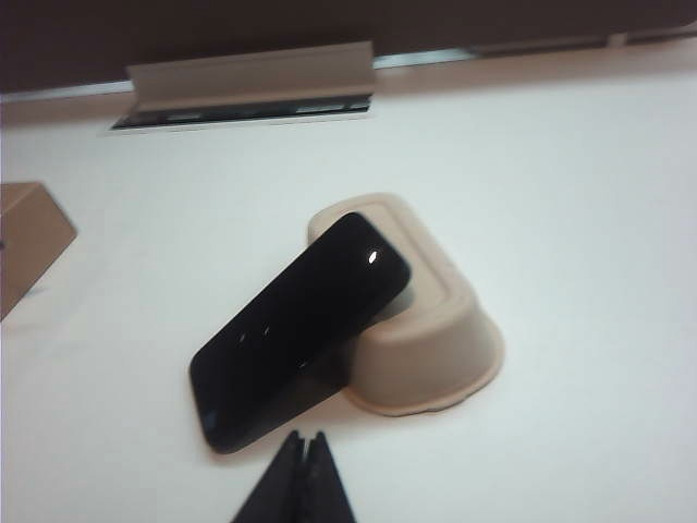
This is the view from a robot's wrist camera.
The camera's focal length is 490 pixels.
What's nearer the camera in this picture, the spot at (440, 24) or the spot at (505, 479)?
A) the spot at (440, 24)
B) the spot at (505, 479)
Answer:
B
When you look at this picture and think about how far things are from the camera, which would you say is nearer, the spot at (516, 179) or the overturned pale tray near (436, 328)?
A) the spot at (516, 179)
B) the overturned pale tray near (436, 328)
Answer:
B
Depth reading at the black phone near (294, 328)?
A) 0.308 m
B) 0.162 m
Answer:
A
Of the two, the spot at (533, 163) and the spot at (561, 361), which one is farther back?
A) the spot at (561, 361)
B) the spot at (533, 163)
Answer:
B
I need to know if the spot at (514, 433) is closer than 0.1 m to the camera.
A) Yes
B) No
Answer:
B
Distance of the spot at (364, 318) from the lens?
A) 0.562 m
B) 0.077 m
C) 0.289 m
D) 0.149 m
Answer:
C
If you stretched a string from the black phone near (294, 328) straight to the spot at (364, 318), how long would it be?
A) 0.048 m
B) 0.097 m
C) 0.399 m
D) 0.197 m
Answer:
A
